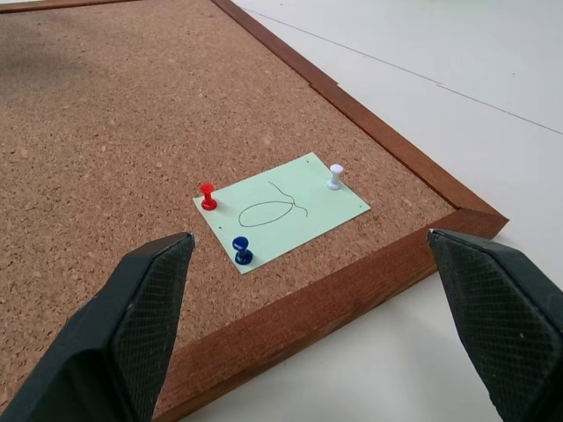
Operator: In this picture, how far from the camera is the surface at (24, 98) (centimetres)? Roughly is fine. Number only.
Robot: 22
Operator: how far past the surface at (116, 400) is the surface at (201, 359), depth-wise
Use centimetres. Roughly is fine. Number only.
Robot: 6
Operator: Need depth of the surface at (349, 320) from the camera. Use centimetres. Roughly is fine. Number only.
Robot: 15
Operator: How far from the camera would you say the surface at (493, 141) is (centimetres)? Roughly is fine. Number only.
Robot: 25
